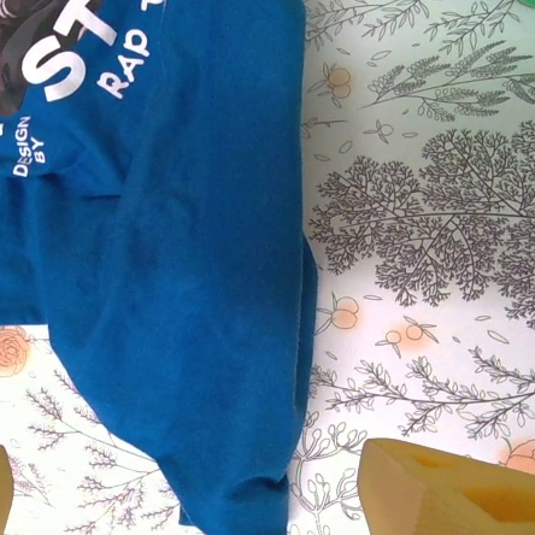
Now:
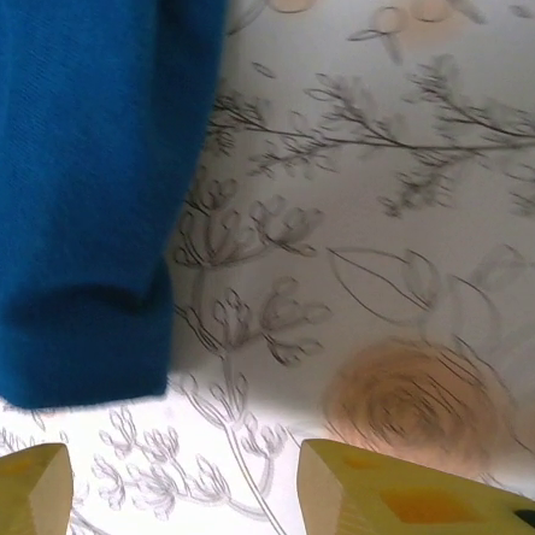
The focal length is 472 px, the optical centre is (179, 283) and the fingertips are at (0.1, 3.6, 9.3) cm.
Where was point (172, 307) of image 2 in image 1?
[289, 485]
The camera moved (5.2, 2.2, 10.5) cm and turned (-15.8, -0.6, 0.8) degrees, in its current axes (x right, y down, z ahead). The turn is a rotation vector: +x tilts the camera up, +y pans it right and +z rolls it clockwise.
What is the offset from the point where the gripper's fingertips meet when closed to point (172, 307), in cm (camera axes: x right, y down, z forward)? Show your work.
Match in image 1: (289, 485)
Lens distortion: small
Without the rotation = (289, 485) rotated by (15.8, 0.6, -0.8) degrees = (288, 343)
Shift in x = 288 − 172 = 116 px
Pixels from centre = 288 − 179 = 109 px
Depth = (focal length × move right − pixels from centre × move ahead) ÷ shift = (472 × 5.2 − 109 × 10.5) ÷ 116 = (2454.4 − 1144.5) ÷ 116 = 1309.9 ÷ 116 = 11.3 cm
Right of the camera = (x − centre x) × depth ÷ focal length = (172 − 179) × 11.3 ÷ 472 = -0.2 cm
Down from the camera = (y − centre y) × depth ÷ focal length = (307 − 283) × 11.3 ÷ 472 = 0.6 cm
Offset = (right, down, depth) − fingertips = (-0.2, 0.6, 11.3) − (0.1, 3.6, 9.3) = (-0.3, -3.0, 2.0) cm
Between the fingers? no
